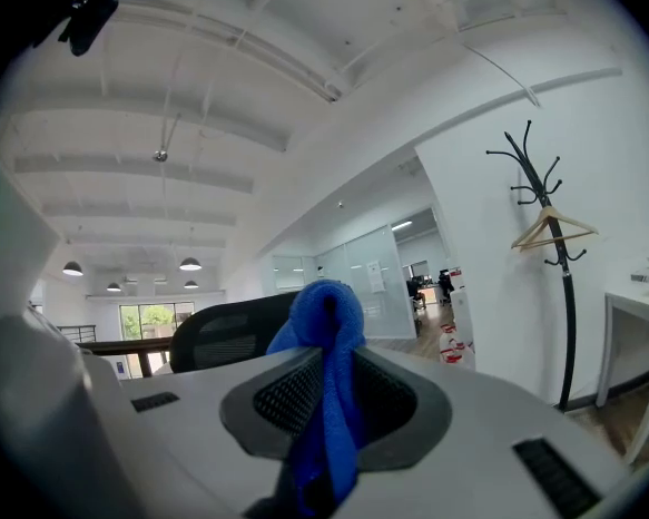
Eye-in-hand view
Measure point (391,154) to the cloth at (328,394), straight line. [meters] About 1.57 m
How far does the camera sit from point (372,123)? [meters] About 1.32 m
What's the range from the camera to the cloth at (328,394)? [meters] About 0.09 m
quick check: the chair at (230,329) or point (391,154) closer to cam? The chair at (230,329)
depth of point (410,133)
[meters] About 1.06 m
